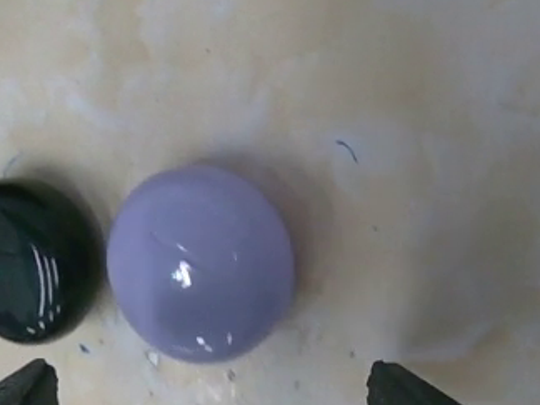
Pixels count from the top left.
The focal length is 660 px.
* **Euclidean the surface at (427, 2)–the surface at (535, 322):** 0.07 metres
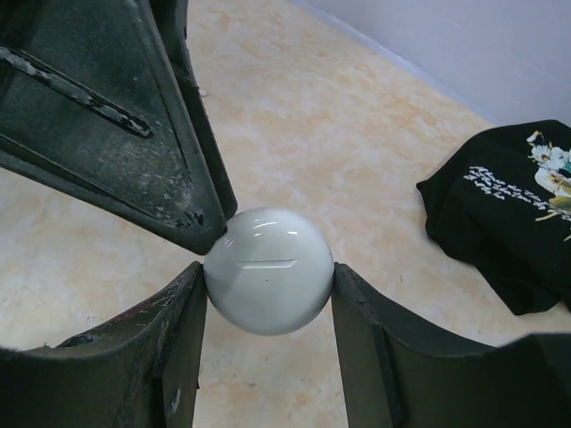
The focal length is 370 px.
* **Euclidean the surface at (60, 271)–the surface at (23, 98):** 0.27 metres
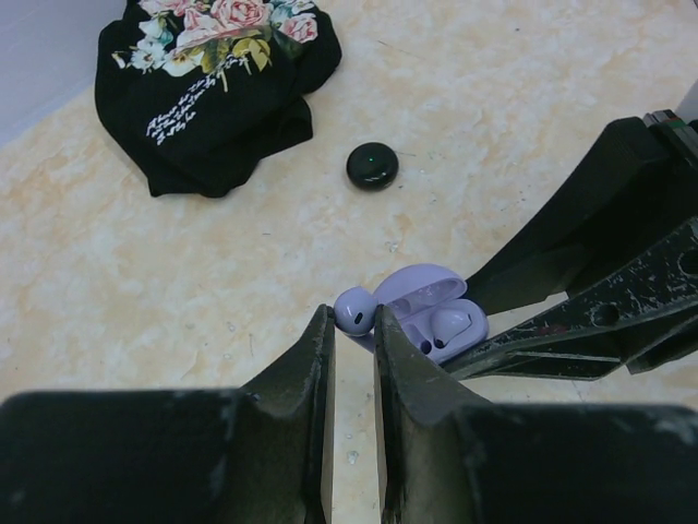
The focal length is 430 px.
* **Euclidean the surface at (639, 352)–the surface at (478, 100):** 0.33 metres
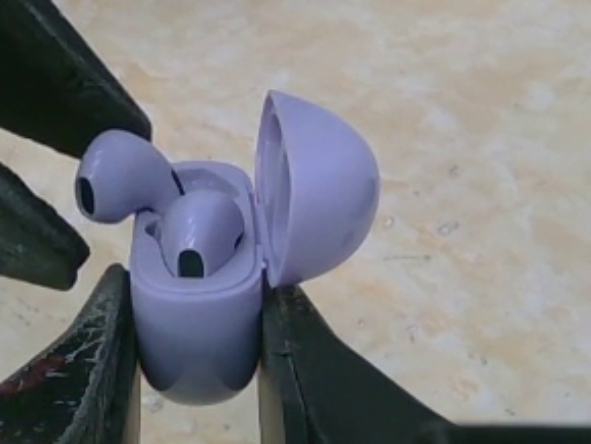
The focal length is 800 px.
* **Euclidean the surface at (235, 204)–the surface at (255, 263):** 0.01 metres
